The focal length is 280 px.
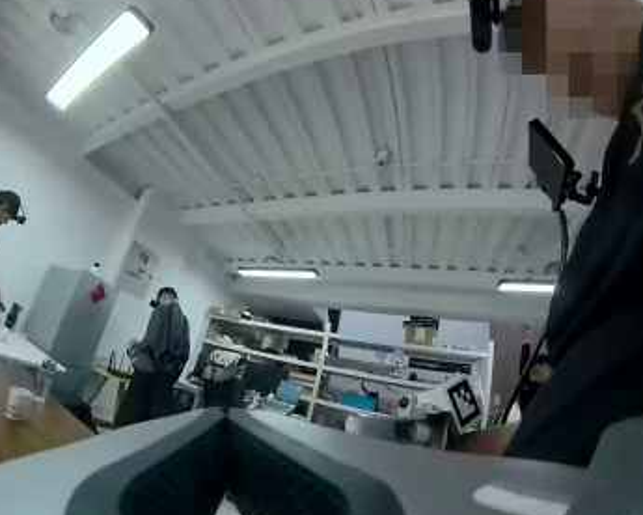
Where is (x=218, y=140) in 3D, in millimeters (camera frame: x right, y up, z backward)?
(-843, 1045, -2245)

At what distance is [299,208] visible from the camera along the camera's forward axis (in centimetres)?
281.2

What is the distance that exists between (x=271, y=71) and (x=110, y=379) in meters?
2.961

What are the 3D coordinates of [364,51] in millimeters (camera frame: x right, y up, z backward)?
(323, 1187, -1506)

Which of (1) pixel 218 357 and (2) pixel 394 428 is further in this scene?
(1) pixel 218 357

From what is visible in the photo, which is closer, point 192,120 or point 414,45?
point 414,45

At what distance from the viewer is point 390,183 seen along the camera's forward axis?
2.539 meters

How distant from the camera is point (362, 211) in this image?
2647 mm

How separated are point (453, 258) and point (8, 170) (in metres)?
4.778

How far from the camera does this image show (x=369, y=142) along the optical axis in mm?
2124

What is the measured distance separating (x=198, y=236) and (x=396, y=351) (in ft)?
10.418

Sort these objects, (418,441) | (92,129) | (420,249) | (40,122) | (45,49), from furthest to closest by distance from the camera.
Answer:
(420,249), (92,129), (40,122), (45,49), (418,441)

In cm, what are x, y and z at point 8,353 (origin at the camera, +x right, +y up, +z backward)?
(-163.2, -54.2, -83.1)

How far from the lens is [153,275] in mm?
2884

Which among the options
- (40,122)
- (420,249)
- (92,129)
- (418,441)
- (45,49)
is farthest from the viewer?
(420,249)

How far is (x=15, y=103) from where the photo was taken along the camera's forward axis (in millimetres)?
1340

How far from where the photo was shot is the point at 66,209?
6.368 ft

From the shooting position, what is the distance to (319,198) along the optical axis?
109.52 inches

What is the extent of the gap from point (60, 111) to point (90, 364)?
2573 millimetres

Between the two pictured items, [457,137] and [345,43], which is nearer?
[345,43]

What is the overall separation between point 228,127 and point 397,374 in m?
3.299

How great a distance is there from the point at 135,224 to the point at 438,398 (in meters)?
3.203

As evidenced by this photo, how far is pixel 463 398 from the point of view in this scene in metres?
0.328
